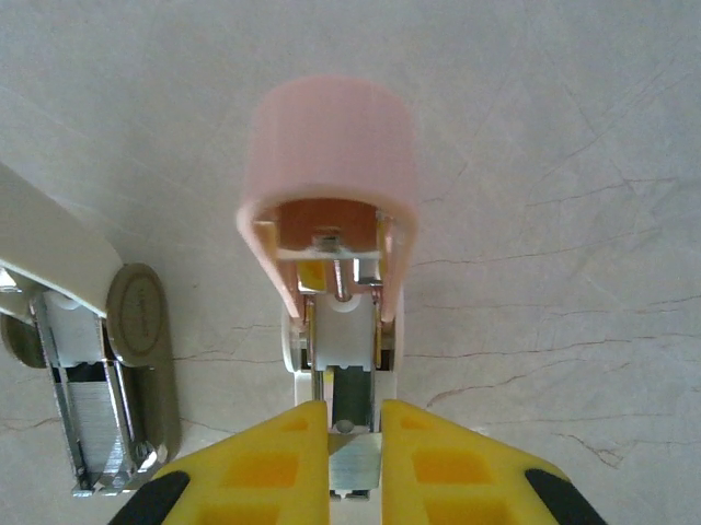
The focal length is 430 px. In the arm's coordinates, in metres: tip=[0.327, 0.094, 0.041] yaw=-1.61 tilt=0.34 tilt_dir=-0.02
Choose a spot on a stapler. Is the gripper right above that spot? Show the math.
Stapler: pixel (83, 314)
Where the gripper would land: (352, 413)
Gap right in the picture ≈ -0.062 m
Gap up in the picture ≈ 0.024 m
Picture right, in the arm's axes = (cos(yaw), sin(yaw)) = (cos(-1.61), sin(-1.61)) = (-0.039, -0.999)
Picture up, in the arm's axes = (-sin(yaw), cos(yaw)) = (0.999, -0.039)
Move = gap right × picture right + gap up × picture up = -0.062 × (-0.039, -0.999) + 0.024 × (0.999, -0.039) = (0.026, 0.061) m
New position = tip + move = (0.327, 0.094) + (0.026, 0.061) = (0.353, 0.155) m
Distance to move = √(0.026² + 0.061²) = 0.066 m
Lined up (within 0.02 m)? 0.066 ≥ 0.02, so no
